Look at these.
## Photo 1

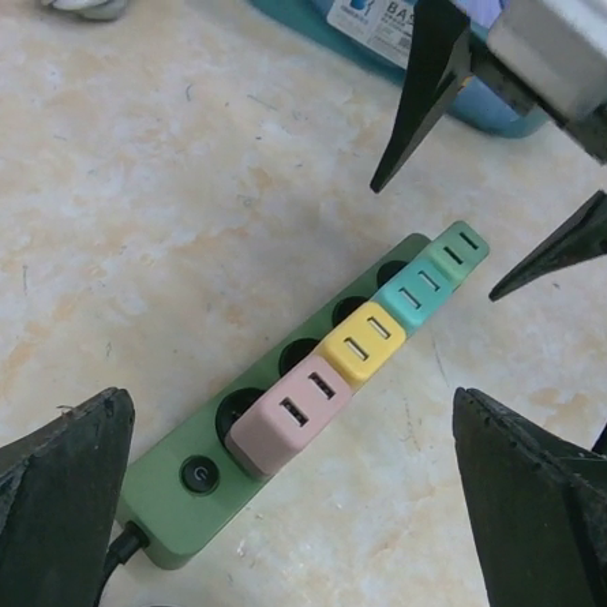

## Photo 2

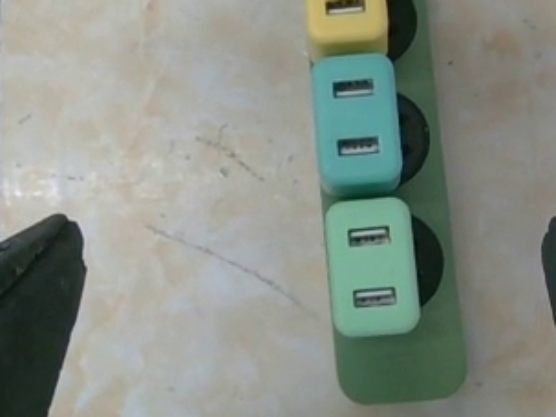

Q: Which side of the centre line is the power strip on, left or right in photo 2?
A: Right.
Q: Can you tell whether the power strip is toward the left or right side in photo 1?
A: Left.
